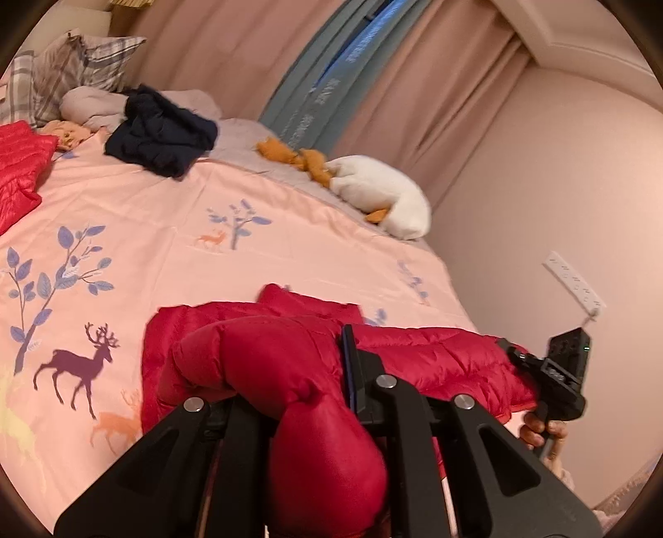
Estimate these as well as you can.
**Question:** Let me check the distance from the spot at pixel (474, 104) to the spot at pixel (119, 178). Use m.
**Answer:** 1.96

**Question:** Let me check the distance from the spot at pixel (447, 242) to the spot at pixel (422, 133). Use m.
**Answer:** 0.74

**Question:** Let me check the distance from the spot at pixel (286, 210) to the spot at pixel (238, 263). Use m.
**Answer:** 0.32

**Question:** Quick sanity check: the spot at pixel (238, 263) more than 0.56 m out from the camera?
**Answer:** No.

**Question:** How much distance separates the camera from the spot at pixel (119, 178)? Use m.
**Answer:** 0.40

